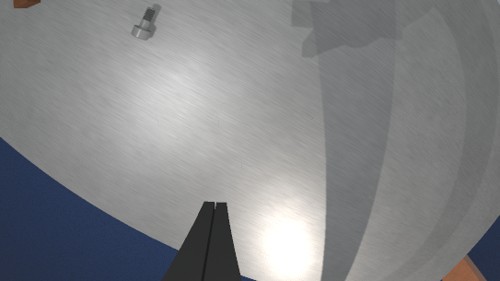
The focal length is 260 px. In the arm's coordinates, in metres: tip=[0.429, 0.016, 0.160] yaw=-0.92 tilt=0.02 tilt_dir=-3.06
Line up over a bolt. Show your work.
Bolt: at (144, 25)
Going straight down, the gripper lands at: (234, 99)
Error right in the picture ≈ -0.108 m
Error up in the picture ≈ 0.090 m
Picture right, in the arm's axes = (cos(yaw), sin(yaw)) = (cos(-0.92), sin(-0.92)) = (0.606, -0.796)
Picture up, in the arm's axes = (-sin(yaw), cos(yaw)) = (0.796, 0.606)
Move = error right × picture right + error up × picture up = -0.108 × (0.606, -0.796) + 0.090 × (0.796, 0.606) = (0.006, 0.141) m
Target = tip + move = (0.429, 0.016) + (0.006, 0.141) = (0.435, 0.157) m
Length of the move = √(0.006² + 0.141²) = 0.141 m
Already lined up (within 0.02 m)? 0.141 ≥ 0.02, so no
